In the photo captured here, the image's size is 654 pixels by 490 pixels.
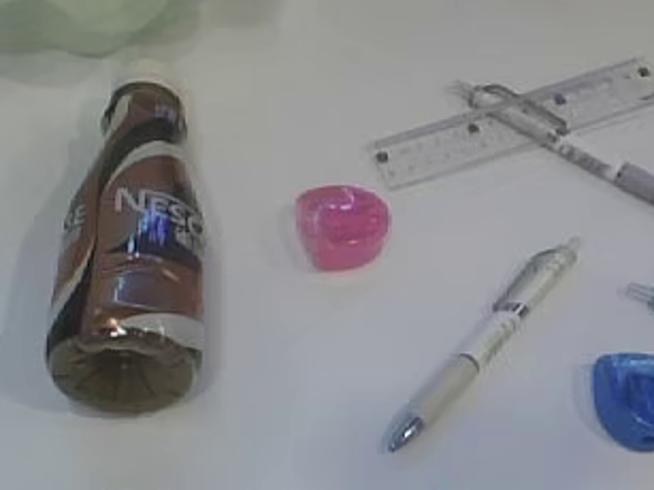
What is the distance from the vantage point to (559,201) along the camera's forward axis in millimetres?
518

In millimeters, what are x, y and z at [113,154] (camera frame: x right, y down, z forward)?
(-87, -37, 428)

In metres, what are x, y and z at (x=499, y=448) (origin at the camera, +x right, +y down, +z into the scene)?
(0.070, 0.083, 0.426)

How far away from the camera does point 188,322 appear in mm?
381

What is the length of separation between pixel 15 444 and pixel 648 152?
346 millimetres

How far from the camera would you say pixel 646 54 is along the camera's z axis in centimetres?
59.8

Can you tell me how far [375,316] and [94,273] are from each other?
0.436ft

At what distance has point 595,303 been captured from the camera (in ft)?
1.58

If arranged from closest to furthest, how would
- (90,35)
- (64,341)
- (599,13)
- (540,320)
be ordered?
(64,341)
(540,320)
(90,35)
(599,13)

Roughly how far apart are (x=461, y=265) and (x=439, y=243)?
0.01 meters

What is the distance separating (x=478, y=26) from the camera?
59.0cm

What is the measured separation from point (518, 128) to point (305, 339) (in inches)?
6.85

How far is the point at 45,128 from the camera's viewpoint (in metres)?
0.49

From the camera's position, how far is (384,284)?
468 mm

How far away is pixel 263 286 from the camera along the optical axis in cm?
45.6

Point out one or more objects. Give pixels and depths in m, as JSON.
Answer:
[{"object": "coffee", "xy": [133, 250], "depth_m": 0.385}]

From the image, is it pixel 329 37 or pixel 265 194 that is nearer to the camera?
pixel 265 194

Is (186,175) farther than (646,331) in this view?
No
